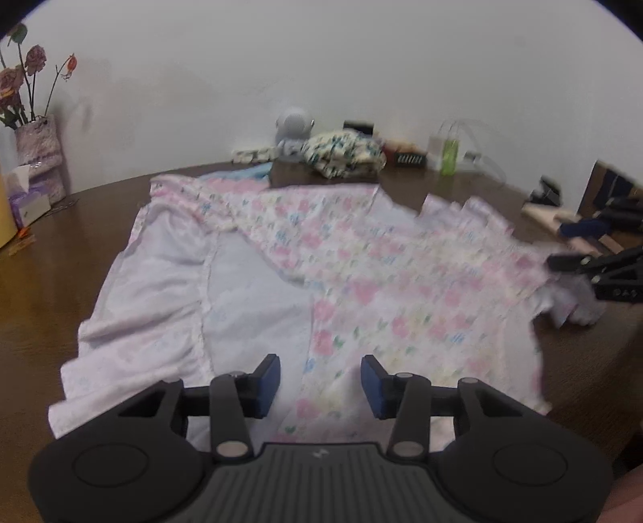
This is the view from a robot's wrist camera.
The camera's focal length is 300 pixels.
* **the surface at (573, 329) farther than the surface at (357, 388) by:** 57 millimetres.
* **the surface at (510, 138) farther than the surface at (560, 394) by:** 654 millimetres.
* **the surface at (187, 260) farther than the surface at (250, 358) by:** 89 millimetres.
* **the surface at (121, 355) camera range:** 170 millimetres.
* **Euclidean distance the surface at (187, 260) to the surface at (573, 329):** 379 millimetres.
